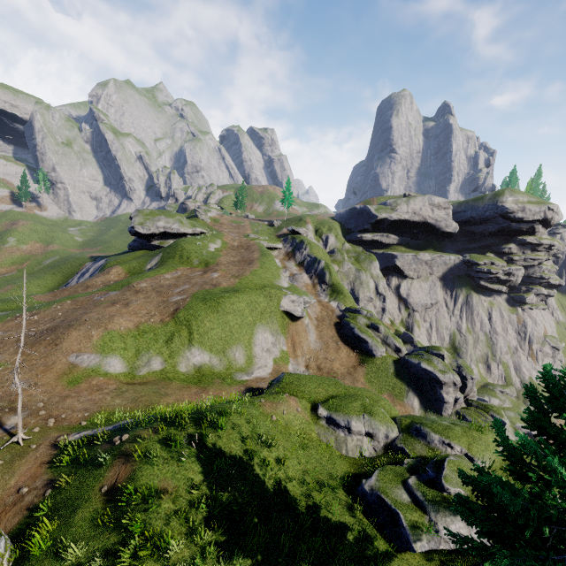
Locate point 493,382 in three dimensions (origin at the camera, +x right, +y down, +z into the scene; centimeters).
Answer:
(4307, 2031, 5778)

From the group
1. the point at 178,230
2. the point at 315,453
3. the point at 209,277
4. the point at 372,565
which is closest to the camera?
the point at 372,565

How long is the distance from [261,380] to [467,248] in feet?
217

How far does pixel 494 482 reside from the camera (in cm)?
716

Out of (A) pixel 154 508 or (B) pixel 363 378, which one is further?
(B) pixel 363 378

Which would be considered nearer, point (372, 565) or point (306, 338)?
point (372, 565)

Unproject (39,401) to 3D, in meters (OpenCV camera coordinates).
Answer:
(-15.24, 7.44, 17.70)

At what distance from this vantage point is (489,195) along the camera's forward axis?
64.9 m

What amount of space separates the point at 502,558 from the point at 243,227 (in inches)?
2410

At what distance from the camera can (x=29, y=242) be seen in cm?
6781

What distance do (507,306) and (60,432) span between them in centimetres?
8078

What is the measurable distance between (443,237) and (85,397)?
70904 mm

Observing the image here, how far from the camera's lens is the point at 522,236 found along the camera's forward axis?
6247 cm

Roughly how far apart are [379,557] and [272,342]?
66.9 ft

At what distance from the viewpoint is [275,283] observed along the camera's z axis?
39531 millimetres

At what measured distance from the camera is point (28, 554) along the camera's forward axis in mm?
9914

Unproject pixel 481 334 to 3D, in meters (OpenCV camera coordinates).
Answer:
(43.01, 11.21, 61.31)

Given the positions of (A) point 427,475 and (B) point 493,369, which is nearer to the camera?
(A) point 427,475

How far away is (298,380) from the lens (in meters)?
21.5

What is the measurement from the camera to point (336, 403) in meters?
19.4

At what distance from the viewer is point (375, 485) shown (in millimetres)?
13922

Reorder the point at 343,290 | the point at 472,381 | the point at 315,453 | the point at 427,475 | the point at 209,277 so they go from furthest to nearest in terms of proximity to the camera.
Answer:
1. the point at 343,290
2. the point at 209,277
3. the point at 472,381
4. the point at 315,453
5. the point at 427,475

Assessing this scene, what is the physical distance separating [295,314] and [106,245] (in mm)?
61822
